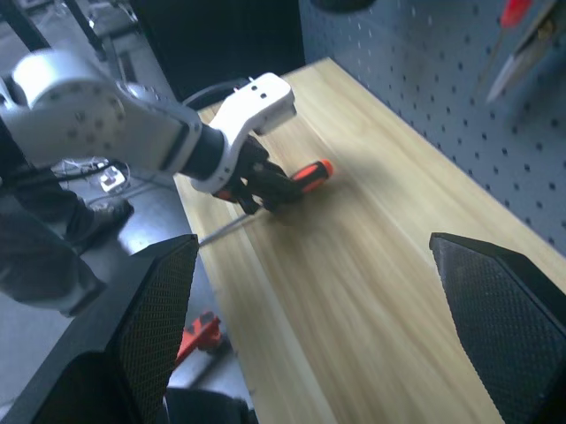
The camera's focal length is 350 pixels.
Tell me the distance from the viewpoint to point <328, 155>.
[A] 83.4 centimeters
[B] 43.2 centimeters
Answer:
B
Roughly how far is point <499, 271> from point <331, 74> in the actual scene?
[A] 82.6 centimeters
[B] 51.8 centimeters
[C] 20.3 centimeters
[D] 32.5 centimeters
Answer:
B
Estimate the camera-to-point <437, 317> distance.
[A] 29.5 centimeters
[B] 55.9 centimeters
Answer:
A
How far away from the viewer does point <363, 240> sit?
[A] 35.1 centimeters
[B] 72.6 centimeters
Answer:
A
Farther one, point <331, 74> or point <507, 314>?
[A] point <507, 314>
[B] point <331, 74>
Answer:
B
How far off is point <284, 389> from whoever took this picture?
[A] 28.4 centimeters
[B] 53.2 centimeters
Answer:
A
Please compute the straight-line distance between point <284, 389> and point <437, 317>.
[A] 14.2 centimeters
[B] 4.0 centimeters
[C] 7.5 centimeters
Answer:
A
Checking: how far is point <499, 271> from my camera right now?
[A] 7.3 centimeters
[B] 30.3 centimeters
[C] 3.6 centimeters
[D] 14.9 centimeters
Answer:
A
